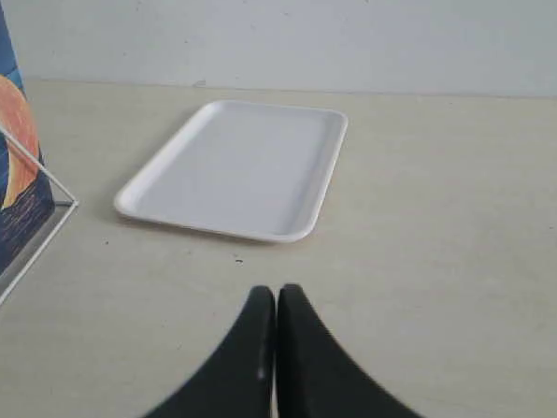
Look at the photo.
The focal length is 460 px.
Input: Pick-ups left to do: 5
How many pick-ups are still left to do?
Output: There are 5 pick-ups left to do.
Input: Tell me the distance from the viewpoint to the orange moon at pixel <13, 169>. Reply in plain English.
Output: Looks like 37.9 centimeters.
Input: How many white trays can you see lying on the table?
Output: There is one white tray on the table.
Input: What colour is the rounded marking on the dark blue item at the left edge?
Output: Orange
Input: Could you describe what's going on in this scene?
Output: An empty white tray with rounded corners lies on a pale tabletop, with a light wall behind it. At the left edge is part of a dark blue item with an orange shape on it, next to some thin white edging. Two dark gripper fingers reach up from the bottom of the picture.
